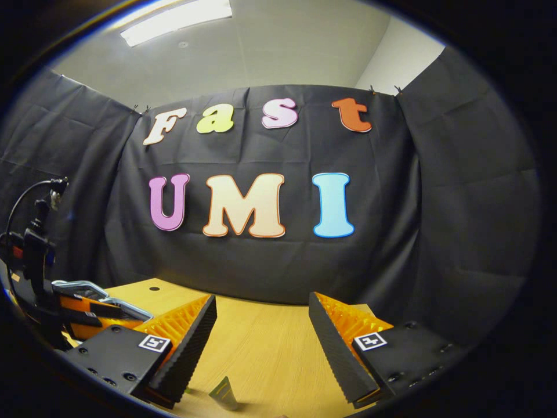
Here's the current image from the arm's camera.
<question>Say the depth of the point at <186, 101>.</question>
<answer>97.8 cm</answer>
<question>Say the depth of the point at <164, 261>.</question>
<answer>77.9 cm</answer>
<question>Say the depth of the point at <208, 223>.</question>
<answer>77.1 cm</answer>
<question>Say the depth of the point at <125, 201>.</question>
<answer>82.9 cm</answer>
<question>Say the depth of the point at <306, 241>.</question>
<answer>73.3 cm</answer>
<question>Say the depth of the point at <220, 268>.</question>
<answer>75.3 cm</answer>
